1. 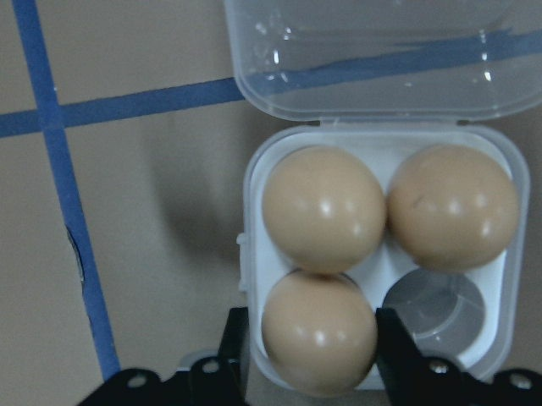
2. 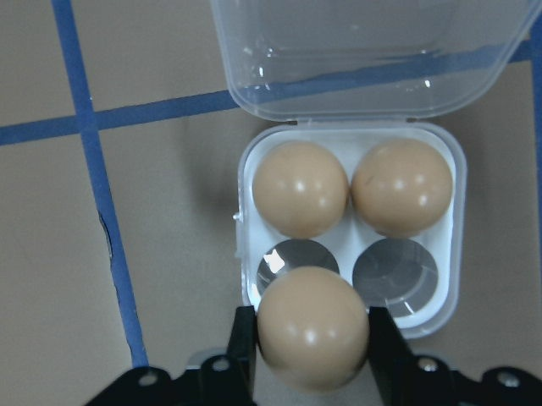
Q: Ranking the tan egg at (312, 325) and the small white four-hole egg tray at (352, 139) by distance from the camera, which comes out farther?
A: The small white four-hole egg tray.
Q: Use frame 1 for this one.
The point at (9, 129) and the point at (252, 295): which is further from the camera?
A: The point at (9, 129).
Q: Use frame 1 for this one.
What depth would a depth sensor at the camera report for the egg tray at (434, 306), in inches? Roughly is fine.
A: 7 inches.
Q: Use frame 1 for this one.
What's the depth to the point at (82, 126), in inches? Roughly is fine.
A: 7 inches.
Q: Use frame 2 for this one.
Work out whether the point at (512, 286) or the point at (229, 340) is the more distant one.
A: The point at (512, 286).
